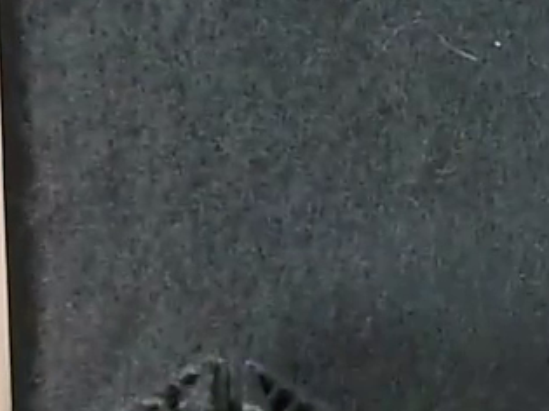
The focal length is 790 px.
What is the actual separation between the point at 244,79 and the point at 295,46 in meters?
0.01

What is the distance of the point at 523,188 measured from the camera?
13.9 cm

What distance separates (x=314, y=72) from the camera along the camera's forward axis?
0.14 metres

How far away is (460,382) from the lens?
13.4 centimetres

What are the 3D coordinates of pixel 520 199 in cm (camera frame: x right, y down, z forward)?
(4.3, -0.1, 13.8)

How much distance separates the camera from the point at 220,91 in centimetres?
14.5

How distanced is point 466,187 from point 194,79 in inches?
2.07

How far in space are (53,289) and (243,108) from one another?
47mm

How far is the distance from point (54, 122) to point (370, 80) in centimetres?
5.8

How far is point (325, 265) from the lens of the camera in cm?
13.8

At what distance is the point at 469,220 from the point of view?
13.8 cm

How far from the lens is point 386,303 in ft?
0.45

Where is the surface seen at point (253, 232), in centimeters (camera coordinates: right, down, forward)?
(-0.4, 0.5, 14.0)

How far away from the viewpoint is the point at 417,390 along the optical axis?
134mm

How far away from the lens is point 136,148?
5.69 inches

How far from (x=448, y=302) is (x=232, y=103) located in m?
0.05

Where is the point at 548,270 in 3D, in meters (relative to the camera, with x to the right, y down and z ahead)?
(0.047, 0.011, 0.136)
